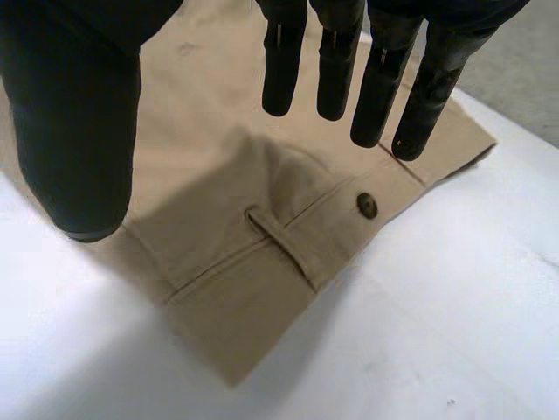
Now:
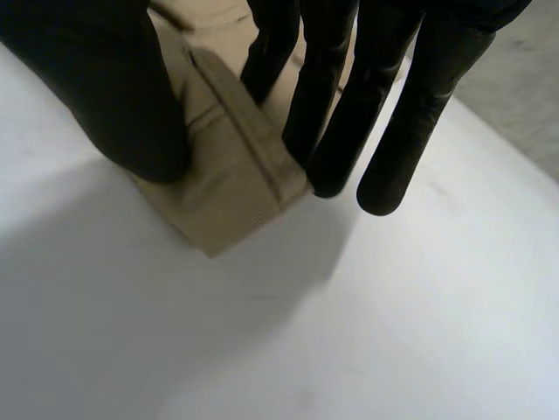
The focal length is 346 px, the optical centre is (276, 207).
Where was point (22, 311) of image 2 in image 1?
out of view
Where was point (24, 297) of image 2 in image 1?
out of view
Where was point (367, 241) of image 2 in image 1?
[505, 334]
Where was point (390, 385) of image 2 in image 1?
out of view
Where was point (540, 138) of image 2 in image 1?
out of view
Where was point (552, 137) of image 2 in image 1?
out of view
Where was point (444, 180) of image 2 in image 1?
[553, 250]
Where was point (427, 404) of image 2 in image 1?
out of view
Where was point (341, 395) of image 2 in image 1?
out of view
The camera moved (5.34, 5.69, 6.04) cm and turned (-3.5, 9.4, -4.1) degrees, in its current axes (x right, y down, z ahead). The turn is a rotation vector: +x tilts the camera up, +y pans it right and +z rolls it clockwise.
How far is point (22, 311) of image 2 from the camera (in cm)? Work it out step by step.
Same point in image 1: out of view, so can't triangulate
Estimated depth ≈ 8.6 cm
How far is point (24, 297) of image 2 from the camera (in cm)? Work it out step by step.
Same point in image 1: out of view, so can't triangulate
Estimated depth ≈ 8.7 cm
